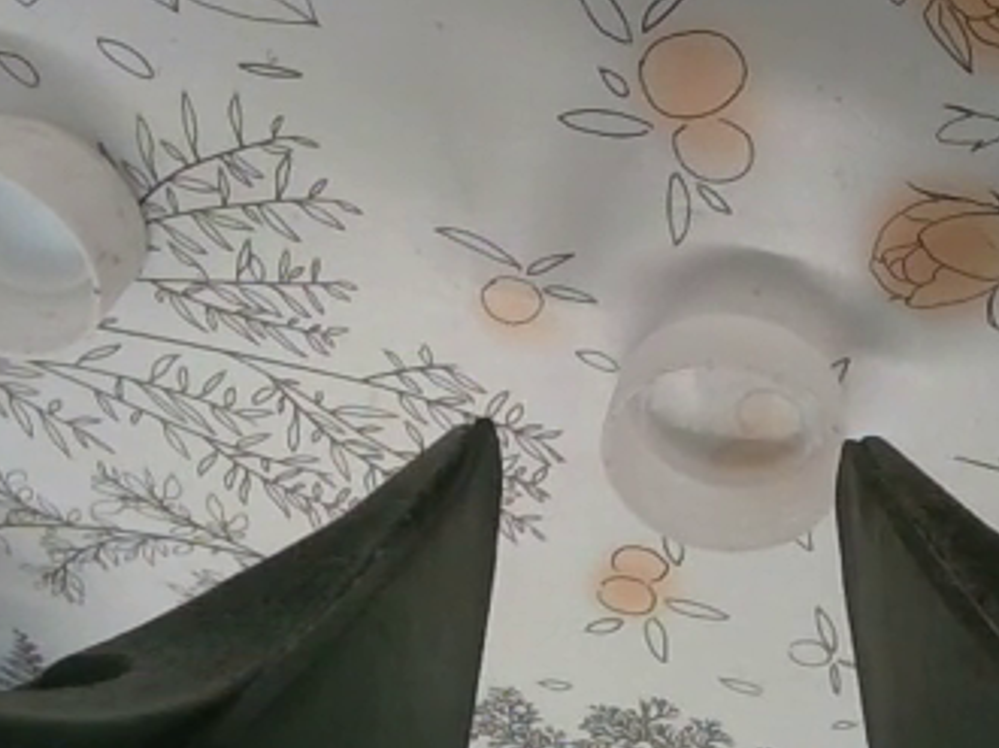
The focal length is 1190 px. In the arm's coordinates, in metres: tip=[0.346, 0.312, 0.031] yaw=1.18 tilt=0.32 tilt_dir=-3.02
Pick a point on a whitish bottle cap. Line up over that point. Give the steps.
Whitish bottle cap: pixel (728, 413)
Spot straight below the gripper: (684, 375)
Error right in the picture ≈ 0.005 m
Error up in the picture ≈ -0.008 m
Picture right, in the arm's axes = (cos(yaw), sin(yaw)) = (cos(1.18), sin(1.18)) = (0.381, 0.925)
Picture up, in the arm's axes = (-sin(yaw), cos(yaw)) = (-0.925, 0.381)
Move = error right · picture right + error up · picture up = 0.005 · (0.381, 0.925) + (-0.008) · (-0.925, 0.381) = (0.009, 0.002) m
New position = tip + move = (0.346, 0.312) + (0.009, 0.002) = (0.355, 0.314) m
Length of the move = √(0.009² + 0.002²) = 0.009 m
Lined up already (within 0.02 m)? 0.009 < 0.02, so yes
